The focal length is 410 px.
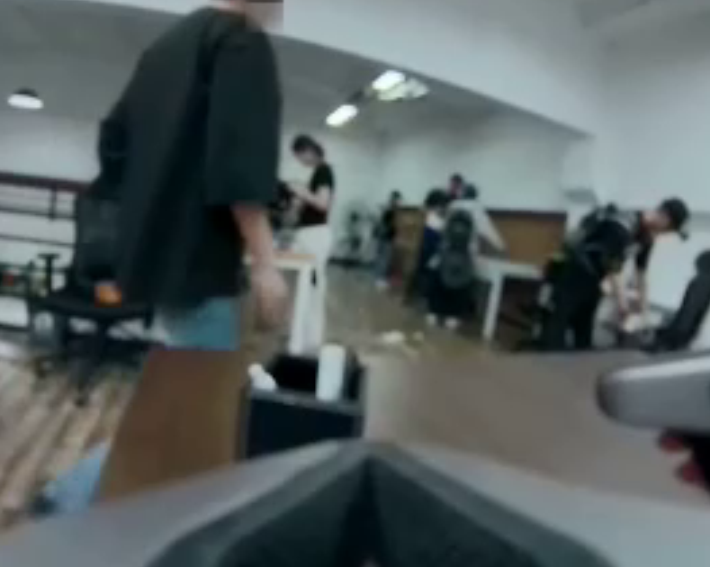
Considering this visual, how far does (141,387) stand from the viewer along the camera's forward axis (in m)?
0.497

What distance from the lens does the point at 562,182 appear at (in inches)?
143.15

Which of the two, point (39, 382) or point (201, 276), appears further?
point (39, 382)

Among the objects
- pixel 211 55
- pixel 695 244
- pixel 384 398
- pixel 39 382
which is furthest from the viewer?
pixel 695 244

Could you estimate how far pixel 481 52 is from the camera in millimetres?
2716

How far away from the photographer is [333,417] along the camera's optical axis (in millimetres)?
283

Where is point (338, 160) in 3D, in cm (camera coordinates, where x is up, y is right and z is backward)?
(185.3, -24.8, -594.0)

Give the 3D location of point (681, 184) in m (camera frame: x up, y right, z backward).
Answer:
(0.724, 2.563, -2.611)

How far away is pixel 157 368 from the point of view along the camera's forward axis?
1.861 feet

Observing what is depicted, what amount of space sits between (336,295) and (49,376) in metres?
3.314

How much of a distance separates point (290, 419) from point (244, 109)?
0.678m

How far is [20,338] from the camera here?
2.070 m

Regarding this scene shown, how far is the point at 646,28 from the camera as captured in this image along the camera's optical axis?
267.8cm

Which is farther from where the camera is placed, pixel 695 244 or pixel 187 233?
pixel 695 244

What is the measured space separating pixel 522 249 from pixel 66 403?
168.92 inches

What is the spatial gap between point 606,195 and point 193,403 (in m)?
3.860

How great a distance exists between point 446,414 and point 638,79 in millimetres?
3853

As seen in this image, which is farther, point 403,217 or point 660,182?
point 403,217

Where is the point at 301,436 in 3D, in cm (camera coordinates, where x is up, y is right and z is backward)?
(-11.0, -3.9, -28.6)

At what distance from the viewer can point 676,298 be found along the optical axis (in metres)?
2.745

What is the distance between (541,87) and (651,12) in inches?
45.15

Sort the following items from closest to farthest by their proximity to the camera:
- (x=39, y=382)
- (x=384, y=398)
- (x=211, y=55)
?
1. (x=384, y=398)
2. (x=211, y=55)
3. (x=39, y=382)

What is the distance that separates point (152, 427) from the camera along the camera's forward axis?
0.410 meters
